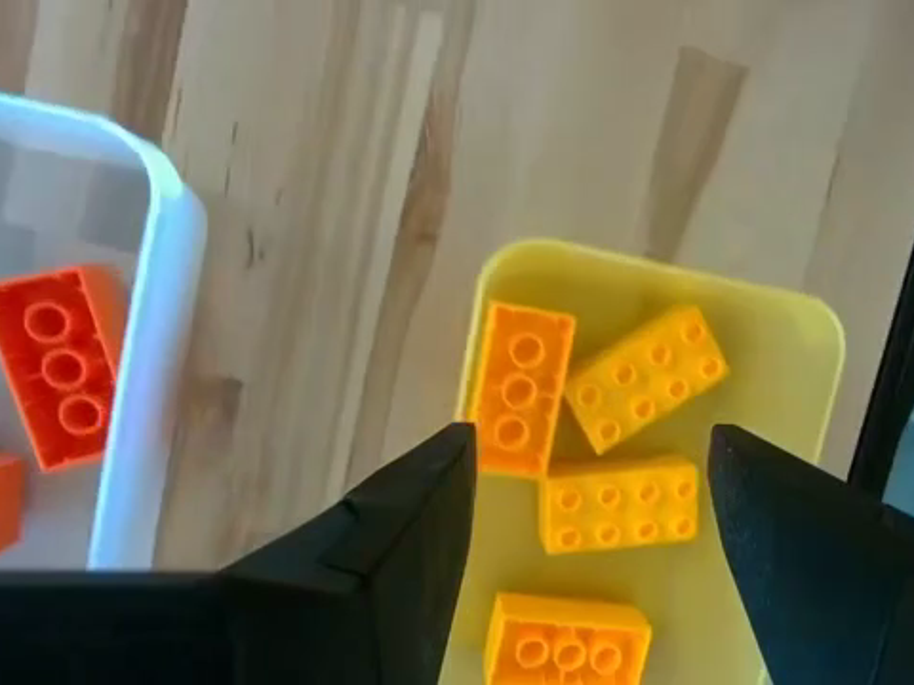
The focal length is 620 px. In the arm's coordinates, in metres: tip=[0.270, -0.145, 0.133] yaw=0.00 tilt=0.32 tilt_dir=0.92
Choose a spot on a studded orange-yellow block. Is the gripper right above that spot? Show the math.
Studded orange-yellow block: pixel (528, 333)
Where the gripper would land: (512, 369)
Offset right in the picture ~ 0.007 m
Offset up in the picture ~ 0.013 m
Picture right, in the arm's axes = (cos(yaw), sin(yaw)) = (cos(0.00), sin(0.00)) = (1.000, 0.000)
Picture up, in the arm's axes = (-sin(yaw), cos(yaw)) = (0.000, 1.000)
Move = offset right * picture right + offset up * picture up = 0.007 * (1.000, 0.000) + 0.013 * (0.000, 1.000) = (0.007, 0.013) m
Goal = tip + move = (0.270, -0.145) + (0.007, 0.013) = (0.277, -0.132) m
Length of the move = sqrt(0.007**2 + 0.013**2) = 0.015 m
Lined up (within 0.02 m)? 0.015 < 0.02, so yes
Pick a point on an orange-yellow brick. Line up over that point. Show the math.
Orange-yellow brick: pixel (612, 505)
Where the gripper would land: (512, 369)
Offset right in the picture ~ 0.041 m
Offset up in the picture ~ -0.057 m
Picture right, in the arm's axes = (cos(yaw), sin(yaw)) = (cos(0.00), sin(0.00)) = (1.000, 0.000)
Picture up, in the arm's axes = (-sin(yaw), cos(yaw)) = (0.000, 1.000)
Move = offset right * picture right + offset up * picture up = 0.041 * (1.000, 0.000) + (-0.057) * (0.000, 1.000) = (0.041, -0.057) m
Goal = tip + move = (0.270, -0.145) + (0.041, -0.057) = (0.311, -0.202) m
Length of the move = sqrt(0.041**2 + (-0.057)**2) = 0.070 m
Lined up already (within 0.02 m)? 0.070 >= 0.02, so no
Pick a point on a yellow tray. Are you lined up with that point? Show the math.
Yellow tray: pixel (777, 330)
Where the gripper would land: (512, 369)
Offset right in the picture ~ 0.104 m
Offset up in the picture ~ 0.013 m
Picture right, in the arm's axes = (cos(yaw), sin(yaw)) = (cos(0.00), sin(0.00)) = (1.000, 0.000)
Picture up, in the arm's axes = (-sin(yaw), cos(yaw)) = (0.000, 1.000)
Move = offset right * picture right + offset up * picture up = 0.104 * (1.000, 0.000) + 0.013 * (0.000, 1.000) = (0.104, 0.013) m
Goal = tip + move = (0.270, -0.145) + (0.104, 0.013) = (0.374, -0.132) m
Length of the move = sqrt(0.104**2 + 0.013**2) = 0.105 m
Lined up (within 0.02 m)? 0.105 >= 0.02, so no
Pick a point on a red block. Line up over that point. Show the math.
Red block: pixel (54, 313)
Where the gripper would land: (512, 369)
Offset right in the picture ~ -0.153 m
Offset up in the picture ~ 0.023 m
Picture right, in the arm's axes = (cos(yaw), sin(yaw)) = (cos(0.00), sin(0.00)) = (1.000, 0.000)
Picture up, in the arm's axes = (-sin(yaw), cos(yaw)) = (0.000, 1.000)
Move = offset right * picture right + offset up * picture up = -0.153 * (1.000, 0.000) + 0.023 * (0.000, 1.000) = (-0.153, 0.023) m
Goal = tip + move = (0.270, -0.145) + (-0.153, 0.023) = (0.117, -0.122) m
Length of the move = sqrt((-0.153)**2 + 0.023**2) = 0.155 m
Lined up already (within 0.02 m)? 0.155 >= 0.02, so no
